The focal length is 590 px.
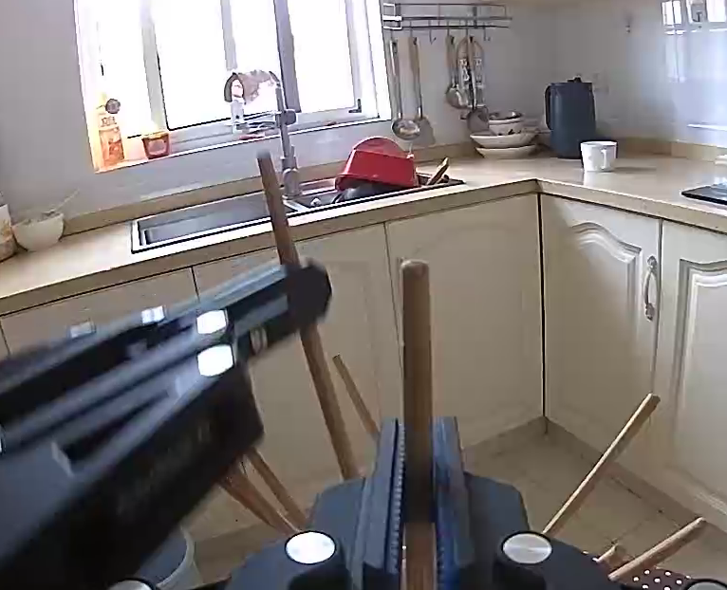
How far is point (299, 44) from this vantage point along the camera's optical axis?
1.758m

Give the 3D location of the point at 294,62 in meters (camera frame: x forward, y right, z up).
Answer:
(1.736, -0.227, 0.732)

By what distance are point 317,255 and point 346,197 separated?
0.862ft

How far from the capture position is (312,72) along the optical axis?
1.802m

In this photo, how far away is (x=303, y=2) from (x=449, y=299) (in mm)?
1092

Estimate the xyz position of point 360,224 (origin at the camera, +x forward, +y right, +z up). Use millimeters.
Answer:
(1247, -8, 151)

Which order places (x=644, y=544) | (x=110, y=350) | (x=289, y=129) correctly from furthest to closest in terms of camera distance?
1. (x=289, y=129)
2. (x=644, y=544)
3. (x=110, y=350)

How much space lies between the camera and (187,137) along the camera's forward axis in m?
1.654

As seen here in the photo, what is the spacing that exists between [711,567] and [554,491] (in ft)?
1.532

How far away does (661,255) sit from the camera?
1078mm

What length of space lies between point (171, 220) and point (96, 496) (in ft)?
4.829

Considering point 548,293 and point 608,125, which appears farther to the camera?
point 608,125

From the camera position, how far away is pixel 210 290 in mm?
1152

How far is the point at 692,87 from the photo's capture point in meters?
1.467

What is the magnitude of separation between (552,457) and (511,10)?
59.01 inches

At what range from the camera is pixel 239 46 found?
1681 mm

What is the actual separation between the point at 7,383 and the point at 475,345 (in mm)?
1395

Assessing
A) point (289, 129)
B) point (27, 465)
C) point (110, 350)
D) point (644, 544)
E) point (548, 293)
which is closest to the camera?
point (27, 465)

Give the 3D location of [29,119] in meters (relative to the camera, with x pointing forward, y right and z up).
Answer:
(1.378, -0.935, 0.477)

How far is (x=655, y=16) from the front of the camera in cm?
149.7

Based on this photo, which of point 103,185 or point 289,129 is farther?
point 289,129

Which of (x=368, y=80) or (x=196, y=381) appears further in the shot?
(x=368, y=80)

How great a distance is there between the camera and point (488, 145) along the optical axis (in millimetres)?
1805
